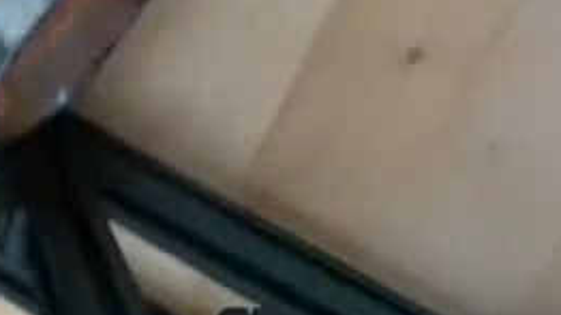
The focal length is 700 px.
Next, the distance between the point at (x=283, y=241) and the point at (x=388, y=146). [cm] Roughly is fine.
5 cm.
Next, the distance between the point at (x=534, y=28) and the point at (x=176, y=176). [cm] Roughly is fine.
12 cm.
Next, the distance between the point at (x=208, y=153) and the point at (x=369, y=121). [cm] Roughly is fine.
5 cm.
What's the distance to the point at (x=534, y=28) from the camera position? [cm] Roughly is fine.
20 cm.
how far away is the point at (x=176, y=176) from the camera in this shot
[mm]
237 mm.
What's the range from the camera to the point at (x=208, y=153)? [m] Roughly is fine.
0.24 m.
